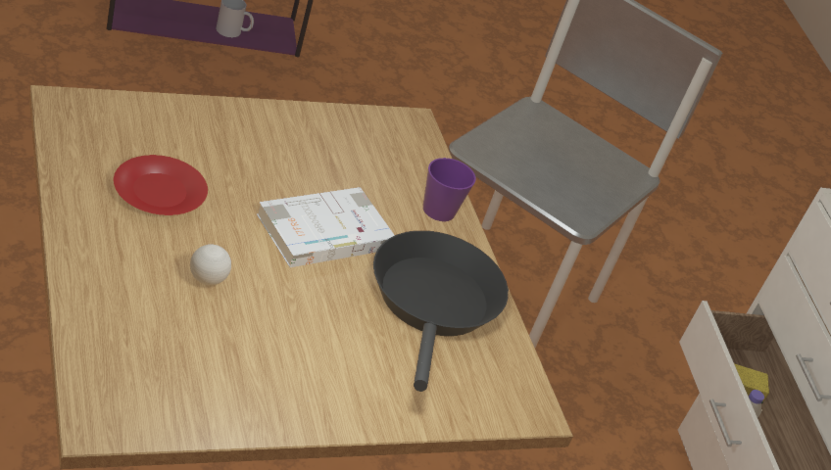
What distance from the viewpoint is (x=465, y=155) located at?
323.7cm

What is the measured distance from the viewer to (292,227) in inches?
88.57

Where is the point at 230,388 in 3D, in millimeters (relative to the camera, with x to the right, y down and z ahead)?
(-280, 232, 1977)

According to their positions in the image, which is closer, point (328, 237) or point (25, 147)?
point (328, 237)

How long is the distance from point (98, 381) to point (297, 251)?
435mm

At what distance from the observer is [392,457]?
3048 mm

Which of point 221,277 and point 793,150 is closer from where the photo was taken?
point 221,277

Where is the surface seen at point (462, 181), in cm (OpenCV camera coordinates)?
(8.7, -9.9, 242.7)

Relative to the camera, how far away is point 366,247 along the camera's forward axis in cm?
227.9

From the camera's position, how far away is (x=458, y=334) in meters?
2.186

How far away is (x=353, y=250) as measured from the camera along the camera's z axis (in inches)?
89.26

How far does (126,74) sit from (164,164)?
5.510ft

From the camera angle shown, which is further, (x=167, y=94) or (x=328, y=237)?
(x=167, y=94)

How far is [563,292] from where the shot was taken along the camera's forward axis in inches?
144.47

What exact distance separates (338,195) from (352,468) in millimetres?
884

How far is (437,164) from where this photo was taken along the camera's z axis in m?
2.413

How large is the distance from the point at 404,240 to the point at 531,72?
2.341 metres
